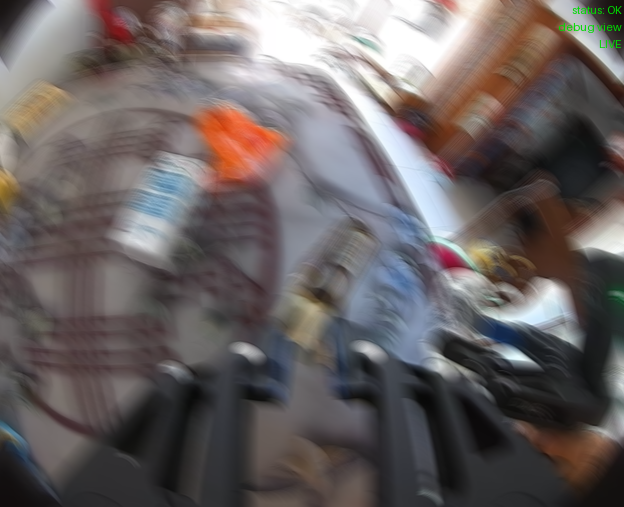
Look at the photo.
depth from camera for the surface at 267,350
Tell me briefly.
Its depth is about 0.079 m.
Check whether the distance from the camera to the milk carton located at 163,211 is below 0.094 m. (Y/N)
N
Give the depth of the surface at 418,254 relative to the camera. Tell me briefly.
Estimated at 0.315 m.
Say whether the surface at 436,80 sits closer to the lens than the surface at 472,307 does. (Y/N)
N
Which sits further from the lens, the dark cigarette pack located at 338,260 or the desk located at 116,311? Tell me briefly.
The desk is further.
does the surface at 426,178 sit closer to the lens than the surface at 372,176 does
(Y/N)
N
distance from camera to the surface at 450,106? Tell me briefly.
I'd estimate 1.763 m.
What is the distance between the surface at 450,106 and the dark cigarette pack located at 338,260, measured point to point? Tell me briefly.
Just about 2.533 m.
